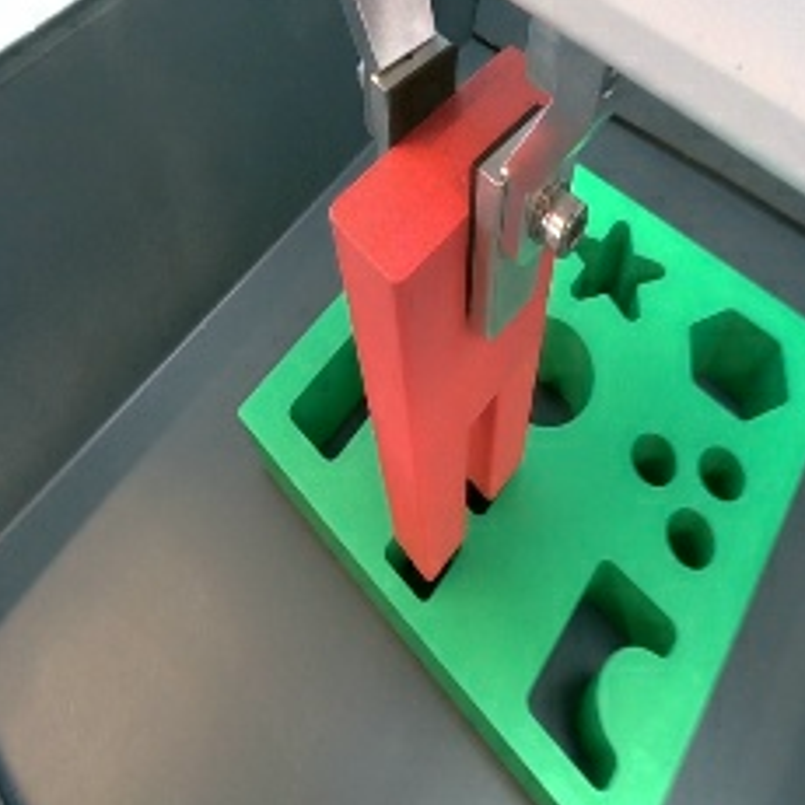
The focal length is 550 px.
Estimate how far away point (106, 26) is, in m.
0.28
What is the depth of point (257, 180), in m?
0.37
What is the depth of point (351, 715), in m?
0.27
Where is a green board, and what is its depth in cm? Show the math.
Position in the image: (586, 624)
Edge pixels: (403, 632), (792, 311)
Size in the image = √((792 − 403)² + (632 − 311)²) = 504 px
Real size ≈ 24.3 cm
Distance from the camera = focal length × real size / size in the image = 550 × 24.3 / 504 = 26.5 cm
